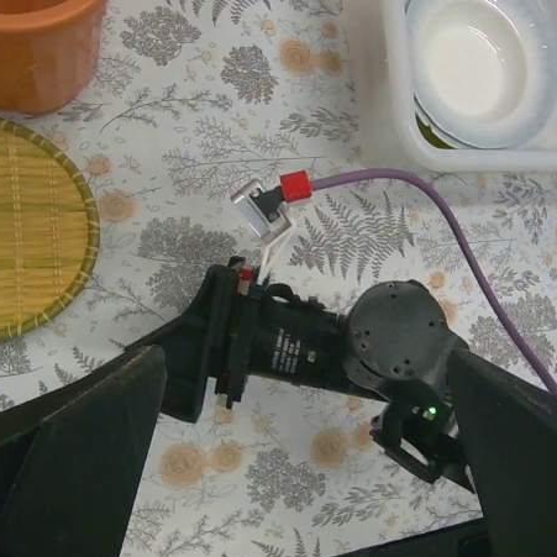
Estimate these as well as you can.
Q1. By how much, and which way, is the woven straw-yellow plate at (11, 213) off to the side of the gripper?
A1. Something like 24.1 cm to the left.

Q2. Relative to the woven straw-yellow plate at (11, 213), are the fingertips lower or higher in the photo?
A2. In the photo, the fingertips appear lower than the woven straw-yellow plate at (11, 213).

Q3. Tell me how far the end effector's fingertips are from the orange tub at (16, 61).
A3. Estimated at 29.5 cm.

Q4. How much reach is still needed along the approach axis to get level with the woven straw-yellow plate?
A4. Roughly 21.9 cm.

